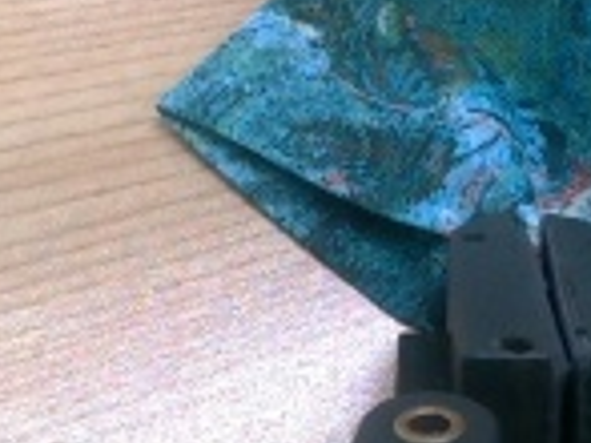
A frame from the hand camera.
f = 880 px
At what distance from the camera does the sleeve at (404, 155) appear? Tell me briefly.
Roughly 0.103 m from the viewpoint.

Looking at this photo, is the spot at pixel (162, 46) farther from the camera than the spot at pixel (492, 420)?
Yes

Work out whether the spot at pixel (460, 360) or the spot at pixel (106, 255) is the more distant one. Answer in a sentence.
The spot at pixel (106, 255), it's more distant.

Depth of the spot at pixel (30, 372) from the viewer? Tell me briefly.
Around 0.104 m.

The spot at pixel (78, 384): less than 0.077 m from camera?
No

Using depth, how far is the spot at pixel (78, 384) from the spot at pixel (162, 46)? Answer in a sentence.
It's about 0.050 m.

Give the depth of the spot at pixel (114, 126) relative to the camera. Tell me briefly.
Maybe 0.121 m.

